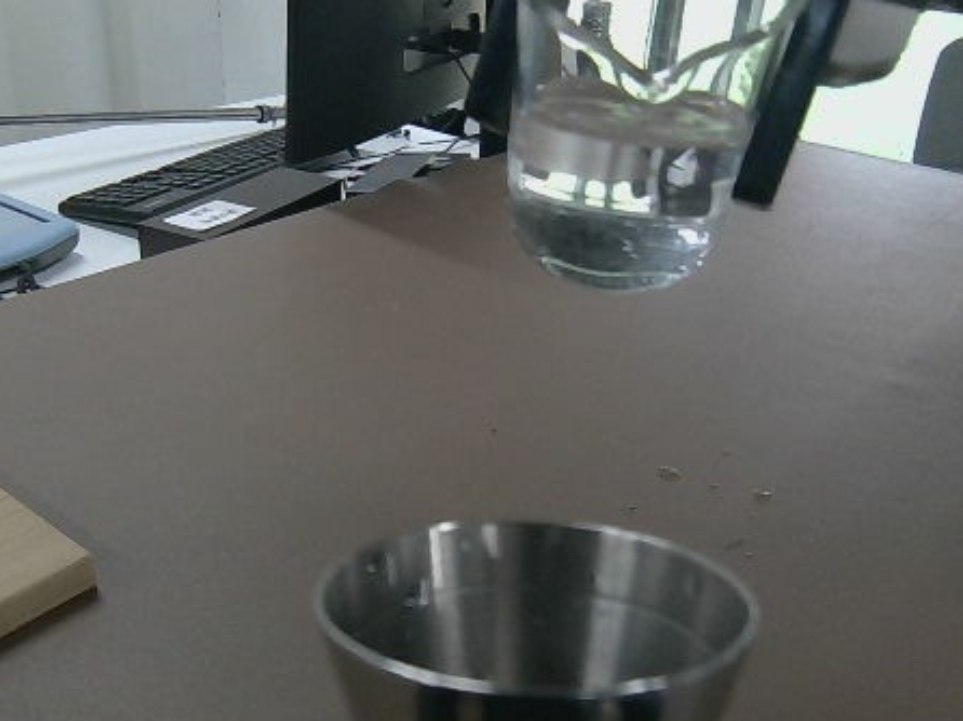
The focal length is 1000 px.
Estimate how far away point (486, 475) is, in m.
0.517
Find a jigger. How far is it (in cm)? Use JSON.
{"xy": [538, 672], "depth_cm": 13.8}
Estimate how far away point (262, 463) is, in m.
0.518
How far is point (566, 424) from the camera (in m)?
0.567
